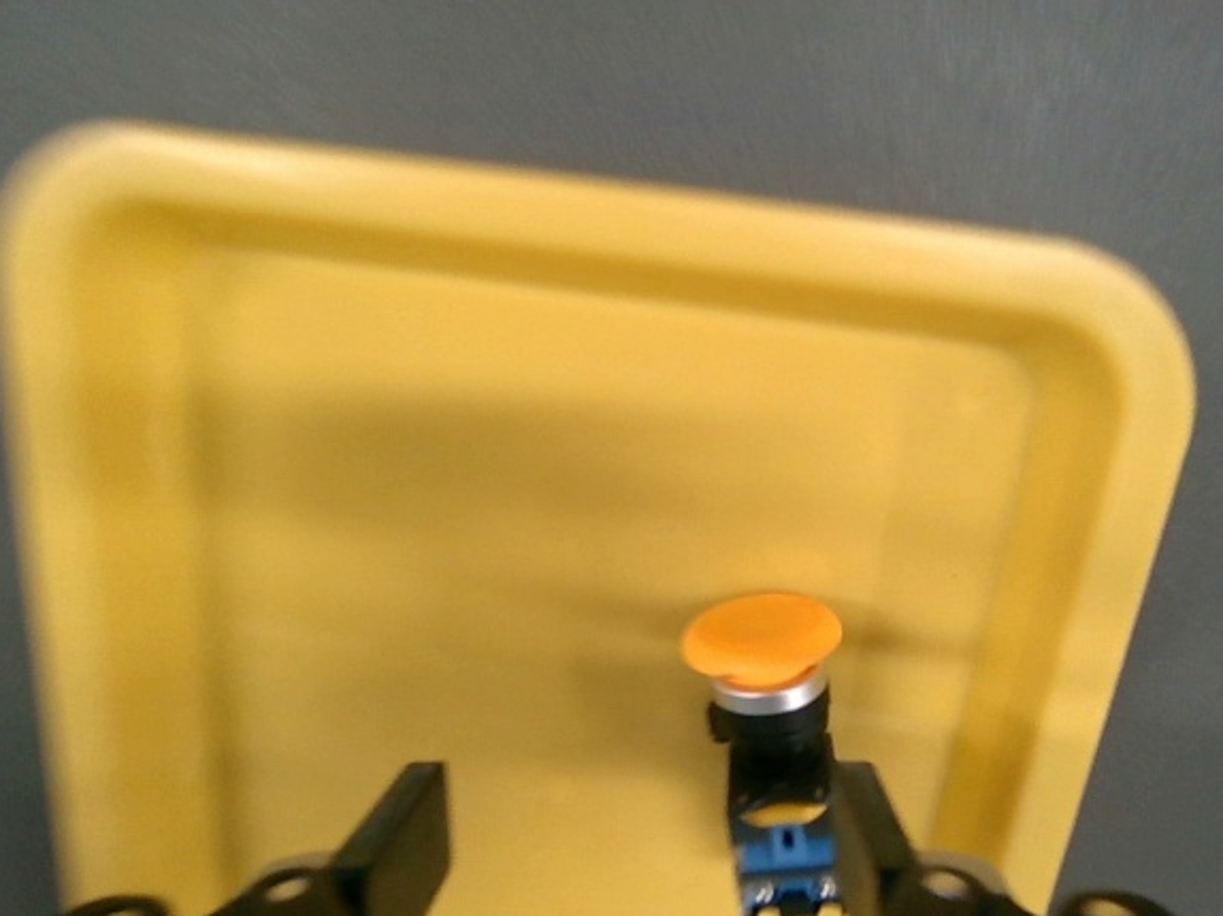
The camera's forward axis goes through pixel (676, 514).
Input: Find the yellow button in the camera frame (x right, y down, z forward) and report its coordinates in cm.
Output: (2.1, 3.1, 20.1)
